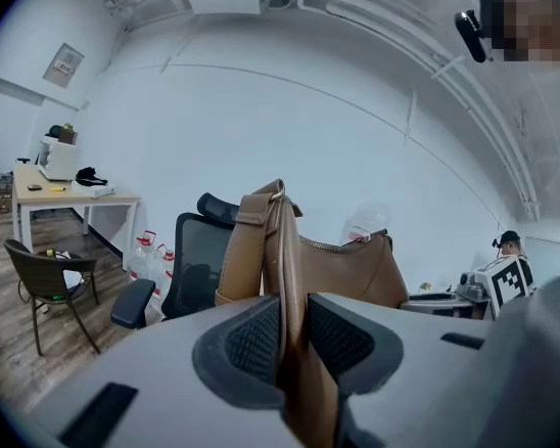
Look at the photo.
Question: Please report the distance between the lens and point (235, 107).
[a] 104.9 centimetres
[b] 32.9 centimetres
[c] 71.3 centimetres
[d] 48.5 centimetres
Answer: [a]

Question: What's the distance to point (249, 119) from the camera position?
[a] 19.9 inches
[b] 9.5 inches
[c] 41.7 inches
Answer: [c]

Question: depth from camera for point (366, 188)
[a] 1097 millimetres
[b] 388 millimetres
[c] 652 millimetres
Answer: [a]

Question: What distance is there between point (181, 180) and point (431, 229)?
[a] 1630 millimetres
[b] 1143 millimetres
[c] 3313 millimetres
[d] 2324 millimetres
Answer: [d]

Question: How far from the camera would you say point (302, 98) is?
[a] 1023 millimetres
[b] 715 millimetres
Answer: [a]

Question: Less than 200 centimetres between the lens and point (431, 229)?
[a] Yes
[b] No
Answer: [a]

